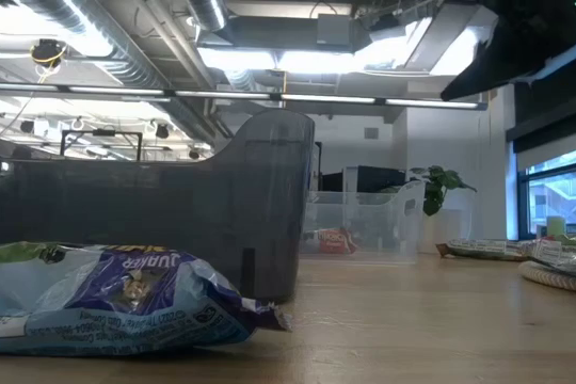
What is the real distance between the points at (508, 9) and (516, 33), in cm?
7.2
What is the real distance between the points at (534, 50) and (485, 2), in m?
0.104
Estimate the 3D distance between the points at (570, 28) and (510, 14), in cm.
11.4
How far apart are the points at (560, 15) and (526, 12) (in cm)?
7.0
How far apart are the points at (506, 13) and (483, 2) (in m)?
0.028
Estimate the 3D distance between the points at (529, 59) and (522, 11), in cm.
5.9
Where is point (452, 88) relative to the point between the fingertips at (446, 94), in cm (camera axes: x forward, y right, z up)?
-2.3, -0.2, 0.0
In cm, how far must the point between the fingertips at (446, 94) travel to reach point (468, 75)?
3.5
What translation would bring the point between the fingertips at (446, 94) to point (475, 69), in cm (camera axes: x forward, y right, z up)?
-3.6, 1.5, 1.5
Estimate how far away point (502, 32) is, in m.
0.330
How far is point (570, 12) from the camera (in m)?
0.275
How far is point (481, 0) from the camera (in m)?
0.386
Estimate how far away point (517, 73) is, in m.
0.335
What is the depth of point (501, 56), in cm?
34.4
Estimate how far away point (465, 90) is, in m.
0.360
